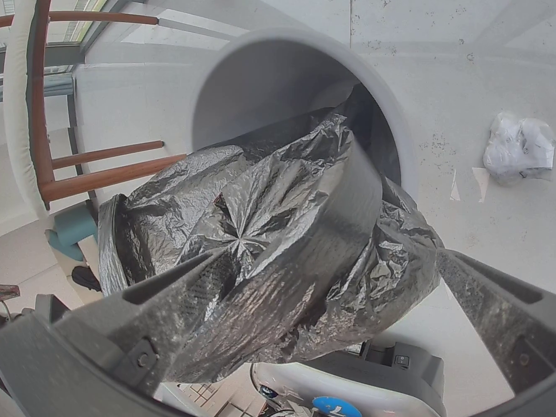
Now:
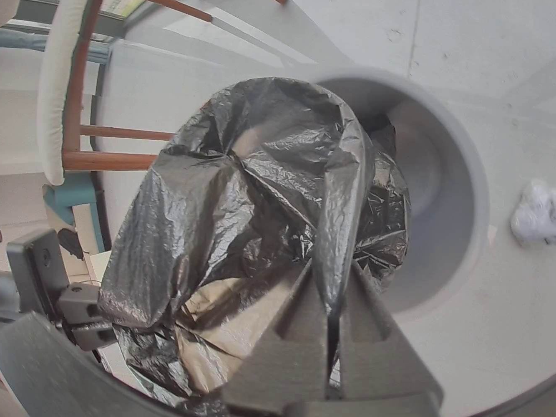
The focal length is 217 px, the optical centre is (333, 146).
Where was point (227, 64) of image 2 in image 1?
[182, 60]
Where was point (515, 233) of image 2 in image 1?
[490, 172]
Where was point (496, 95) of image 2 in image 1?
[445, 32]
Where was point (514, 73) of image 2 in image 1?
[461, 7]
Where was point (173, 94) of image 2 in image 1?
[140, 103]
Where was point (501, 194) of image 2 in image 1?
[468, 134]
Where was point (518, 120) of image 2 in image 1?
[473, 55]
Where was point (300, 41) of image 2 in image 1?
[242, 21]
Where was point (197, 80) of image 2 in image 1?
[158, 83]
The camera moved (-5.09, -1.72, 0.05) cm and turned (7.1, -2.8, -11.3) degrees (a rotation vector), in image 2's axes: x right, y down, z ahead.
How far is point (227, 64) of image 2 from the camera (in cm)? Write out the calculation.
In image 1: (182, 60)
Lens distortion: too large to triangulate
Estimated depth ≈ 57.4 cm
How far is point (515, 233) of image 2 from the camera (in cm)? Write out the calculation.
In image 1: (490, 172)
Lens distortion: too large to triangulate
Estimated depth ≈ 28.6 cm
